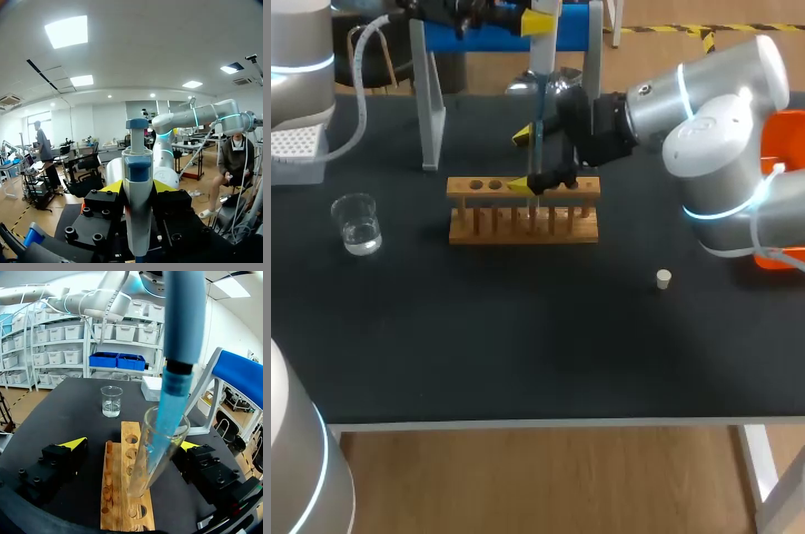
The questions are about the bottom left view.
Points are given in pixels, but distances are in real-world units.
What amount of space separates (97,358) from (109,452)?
1.616 metres

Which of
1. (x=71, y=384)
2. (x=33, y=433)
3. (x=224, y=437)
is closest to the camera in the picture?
(x=33, y=433)

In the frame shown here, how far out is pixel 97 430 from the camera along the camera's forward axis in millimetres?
305

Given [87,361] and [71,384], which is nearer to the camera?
[71,384]

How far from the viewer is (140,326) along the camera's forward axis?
135.2 centimetres

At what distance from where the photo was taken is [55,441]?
23.9cm

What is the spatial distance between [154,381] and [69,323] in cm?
217.5

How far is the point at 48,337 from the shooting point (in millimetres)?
1385

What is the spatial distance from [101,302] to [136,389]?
1.380ft

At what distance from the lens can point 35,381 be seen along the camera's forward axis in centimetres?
171.1

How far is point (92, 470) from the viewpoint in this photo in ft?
0.664

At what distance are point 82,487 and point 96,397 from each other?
347mm

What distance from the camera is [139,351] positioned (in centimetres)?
208.6

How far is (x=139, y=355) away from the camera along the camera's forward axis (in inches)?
81.30

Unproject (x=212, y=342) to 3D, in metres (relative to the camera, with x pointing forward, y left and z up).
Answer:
(1.975, -1.959, 1.413)

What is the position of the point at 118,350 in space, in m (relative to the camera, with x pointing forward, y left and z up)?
(2.060, 0.257, 0.996)

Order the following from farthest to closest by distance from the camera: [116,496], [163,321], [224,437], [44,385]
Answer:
[44,385], [163,321], [224,437], [116,496]

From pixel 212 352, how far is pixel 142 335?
6.479 ft

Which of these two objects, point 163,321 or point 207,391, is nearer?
point 163,321

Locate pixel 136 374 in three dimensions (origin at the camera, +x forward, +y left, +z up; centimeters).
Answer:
(221.6, -10.2, 55.2)

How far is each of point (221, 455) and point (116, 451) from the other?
0.314m

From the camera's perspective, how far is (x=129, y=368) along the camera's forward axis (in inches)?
65.52

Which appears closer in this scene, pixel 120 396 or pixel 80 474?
pixel 80 474
